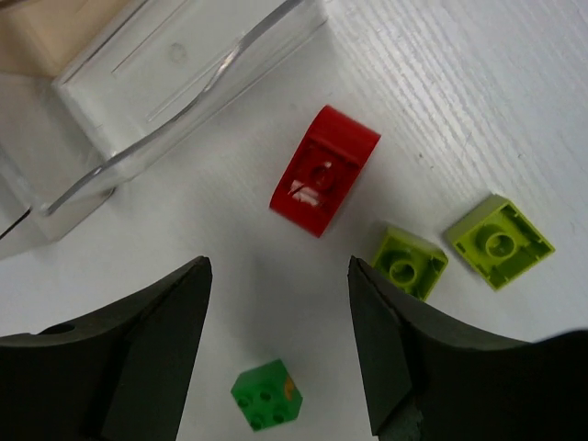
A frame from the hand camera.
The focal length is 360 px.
Seen from the reverse side of a transparent slide of this photo, which side of the binned red lego at 335,147 is the green brick at 494,238 on: right or left?
A) right B) left
B) left

Facing the camera, which way do I nudge the binned red lego at 335,147 so it gets nearer the green brick at 494,238, my right or left?
A) right B) left
B) left

